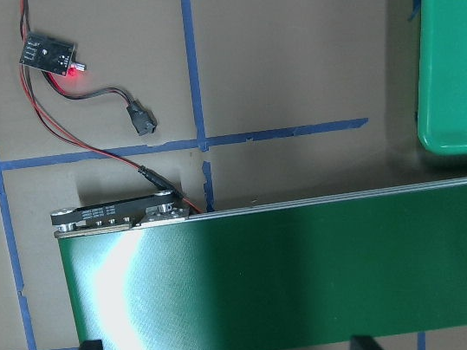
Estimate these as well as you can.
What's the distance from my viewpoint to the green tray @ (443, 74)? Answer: It's 43.5cm away.
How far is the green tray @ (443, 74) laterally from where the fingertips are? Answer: About 25.8cm to the right, I think.
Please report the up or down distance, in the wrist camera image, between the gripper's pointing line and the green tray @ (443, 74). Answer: It's 16.4cm up.
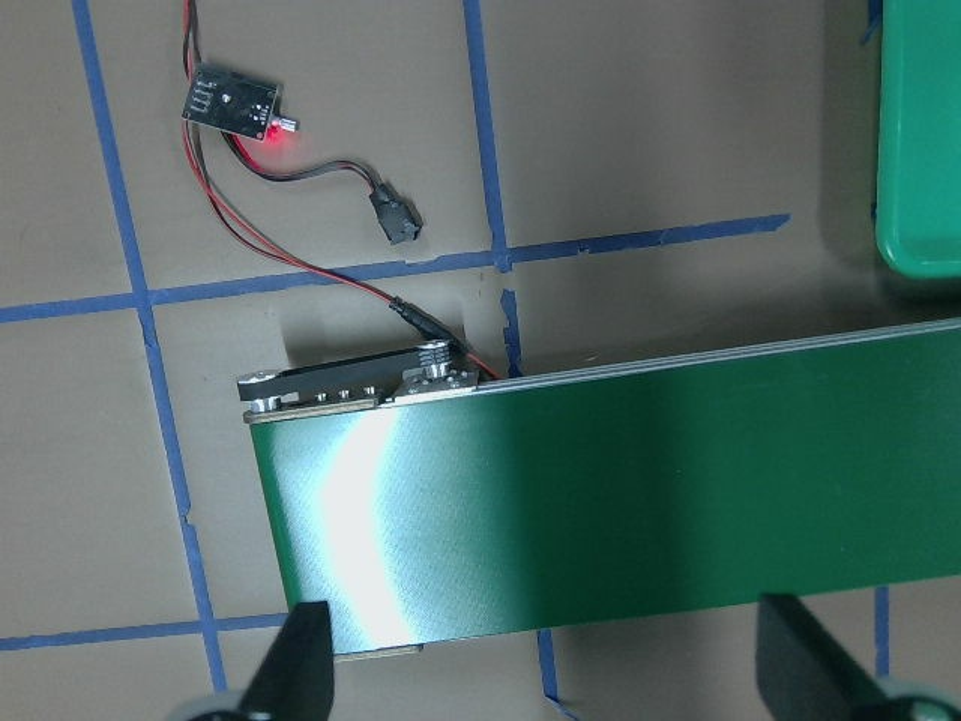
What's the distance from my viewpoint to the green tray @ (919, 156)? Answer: It's 43.5cm away.
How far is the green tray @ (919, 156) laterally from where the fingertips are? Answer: About 25.8cm to the right, I think.
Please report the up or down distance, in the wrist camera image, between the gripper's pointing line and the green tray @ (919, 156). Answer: It's 15.5cm up.
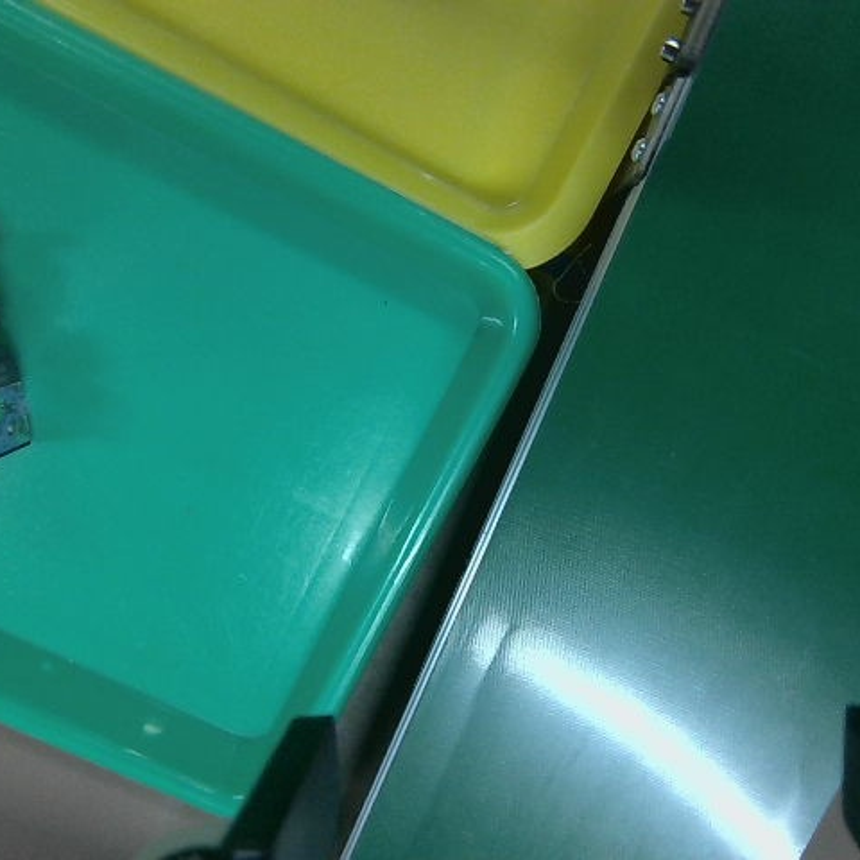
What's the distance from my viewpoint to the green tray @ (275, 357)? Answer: It's 32.1cm away.
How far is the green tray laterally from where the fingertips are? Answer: About 10.8cm to the left, I think.
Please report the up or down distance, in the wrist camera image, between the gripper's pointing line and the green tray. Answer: It's 6.7cm up.
